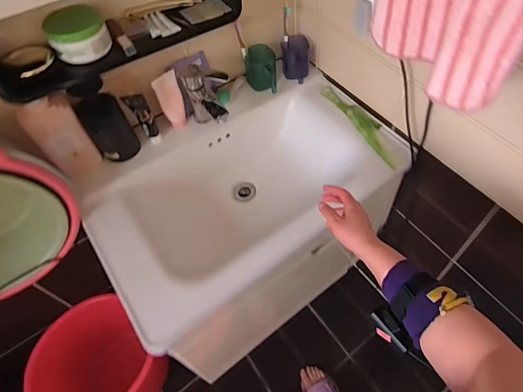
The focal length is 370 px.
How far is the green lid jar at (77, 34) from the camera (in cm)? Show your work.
Endpoints: (66, 6), (90, 63)
Physical size ~ 11.0 cm
Size in the image = sqrt((90 - 66)**2 + (63 - 6)**2) = 62 px
Distance = focal length * physical size / size in the image = 370 * 11.0 / 62 = 65.6 cm
